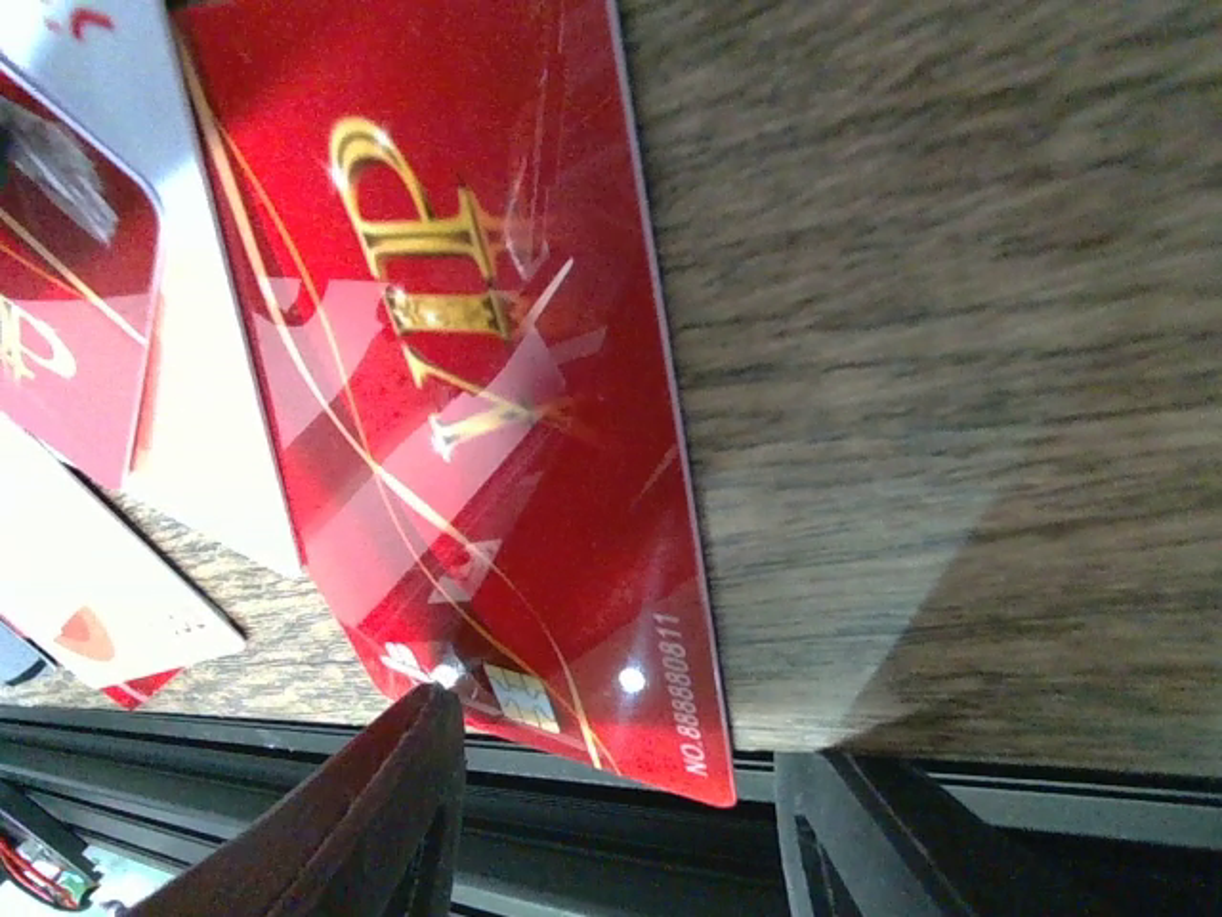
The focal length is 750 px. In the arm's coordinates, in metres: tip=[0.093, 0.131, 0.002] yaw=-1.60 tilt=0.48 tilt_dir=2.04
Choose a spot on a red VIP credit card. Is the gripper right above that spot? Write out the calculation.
Red VIP credit card: pixel (426, 170)
Spot straight below the gripper: (619, 727)
Gap right in the picture ≈ -0.012 m
Gap up in the picture ≈ 0.070 m
Picture right, in the arm's axes = (cos(yaw), sin(yaw)) = (cos(-1.60), sin(-1.60)) = (-0.029, -1.000)
Picture up, in the arm's axes = (-sin(yaw), cos(yaw)) = (1.000, -0.029)
Move = gap right × picture right + gap up × picture up = -0.012 × (-0.029, -1.000) + 0.070 × (1.000, -0.029) = (0.070, 0.010) m
Target = tip + move = (0.093, 0.131) + (0.070, 0.010) = (0.163, 0.141) m
Length of the move = √(0.070² + 0.010²) = 0.071 m
Lined up (within 0.02 m)? 0.071 ≥ 0.02, so no
